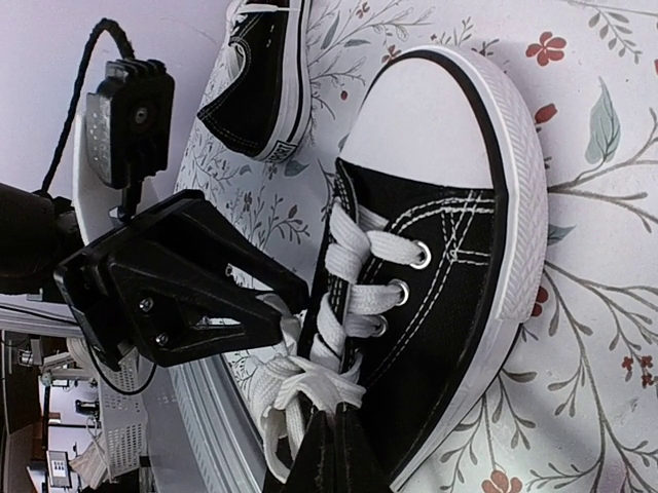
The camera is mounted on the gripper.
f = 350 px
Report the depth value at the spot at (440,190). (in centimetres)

~9.9 centimetres

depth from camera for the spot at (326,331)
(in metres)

~0.113 metres

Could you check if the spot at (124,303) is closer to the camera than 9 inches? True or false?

True

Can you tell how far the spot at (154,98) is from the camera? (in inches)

~5.1 inches

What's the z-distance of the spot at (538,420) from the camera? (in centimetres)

~9.3 centimetres

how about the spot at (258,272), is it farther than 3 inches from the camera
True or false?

True

